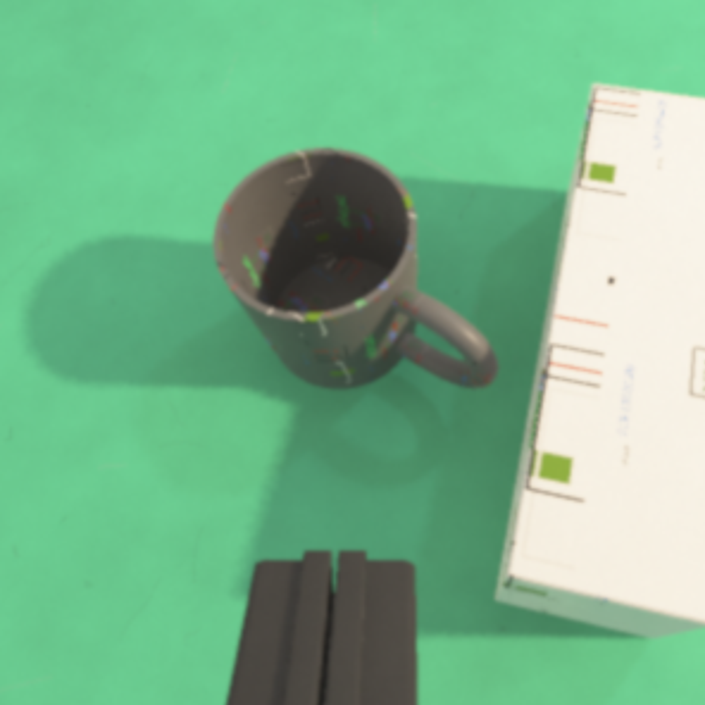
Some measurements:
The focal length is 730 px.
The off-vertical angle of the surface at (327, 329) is 1°.
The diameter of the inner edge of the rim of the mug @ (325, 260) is 0.067 meters.
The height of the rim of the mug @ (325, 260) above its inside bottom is 0.069 meters.
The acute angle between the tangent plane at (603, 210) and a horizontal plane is 0°.
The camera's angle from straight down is 25°.
